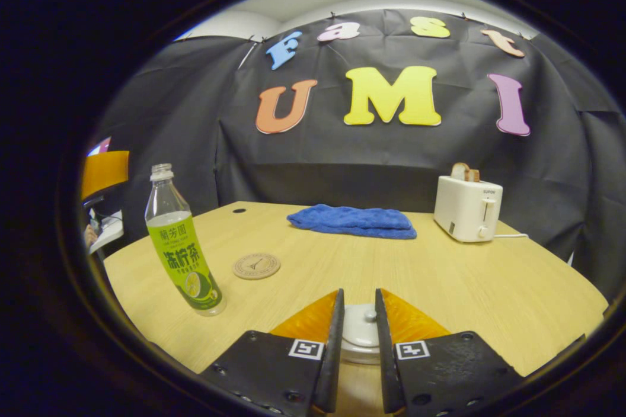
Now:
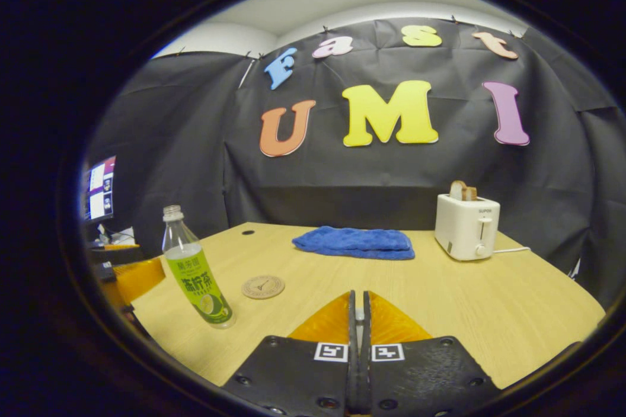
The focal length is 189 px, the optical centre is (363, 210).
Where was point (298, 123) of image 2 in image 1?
[297, 101]
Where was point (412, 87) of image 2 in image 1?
[418, 72]
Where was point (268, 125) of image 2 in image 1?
[266, 103]
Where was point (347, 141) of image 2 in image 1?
[347, 120]
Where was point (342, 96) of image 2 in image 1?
[346, 76]
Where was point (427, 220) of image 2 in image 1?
[425, 202]
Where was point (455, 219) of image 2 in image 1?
[458, 199]
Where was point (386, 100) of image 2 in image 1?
[390, 82]
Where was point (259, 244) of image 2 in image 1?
[251, 222]
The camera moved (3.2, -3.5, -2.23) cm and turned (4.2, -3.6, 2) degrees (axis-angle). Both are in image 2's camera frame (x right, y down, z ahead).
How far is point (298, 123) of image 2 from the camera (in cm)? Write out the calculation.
Match in image 1: (297, 101)
Lens distortion: too large to triangulate
Depth by eye ≈ 71.5 cm
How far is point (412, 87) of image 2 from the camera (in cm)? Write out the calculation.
Match in image 1: (418, 72)
Lens distortion: too large to triangulate
Depth by eye ≈ 55.7 cm
